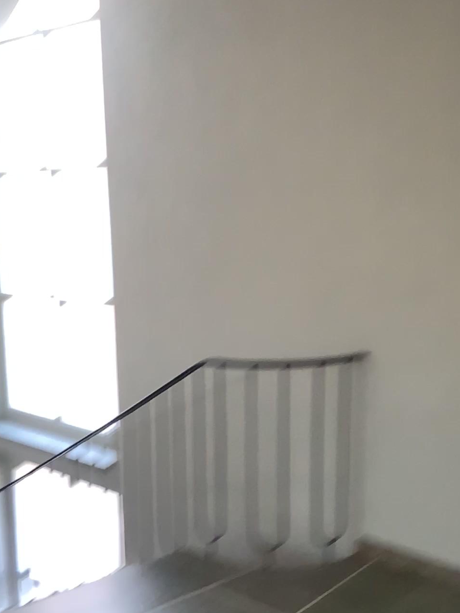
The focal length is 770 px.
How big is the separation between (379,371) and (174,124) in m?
1.67

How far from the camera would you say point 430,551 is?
3.21 meters

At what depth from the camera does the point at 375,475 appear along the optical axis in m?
3.36

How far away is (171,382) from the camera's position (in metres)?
4.18

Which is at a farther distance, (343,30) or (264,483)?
(264,483)

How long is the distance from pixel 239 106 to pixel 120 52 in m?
0.91

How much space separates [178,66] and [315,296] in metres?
1.38

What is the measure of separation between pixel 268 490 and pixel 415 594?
1017 mm

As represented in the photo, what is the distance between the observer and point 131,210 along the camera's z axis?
427 cm

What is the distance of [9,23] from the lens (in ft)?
14.2

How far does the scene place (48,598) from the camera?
301cm

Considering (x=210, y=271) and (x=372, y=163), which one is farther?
(x=210, y=271)

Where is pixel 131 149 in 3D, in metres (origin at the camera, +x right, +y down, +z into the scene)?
(-0.53, -0.85, 4.22)

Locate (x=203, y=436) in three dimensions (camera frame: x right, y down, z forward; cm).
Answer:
(-14, 70, 407)

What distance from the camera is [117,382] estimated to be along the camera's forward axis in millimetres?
4539

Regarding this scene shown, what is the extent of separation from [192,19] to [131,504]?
2.65 meters

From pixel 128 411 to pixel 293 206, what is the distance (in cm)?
165

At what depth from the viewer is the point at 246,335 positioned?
12.4 feet

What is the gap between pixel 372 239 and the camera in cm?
326

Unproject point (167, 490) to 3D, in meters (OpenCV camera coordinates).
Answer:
(-0.35, 1.04, 4.27)
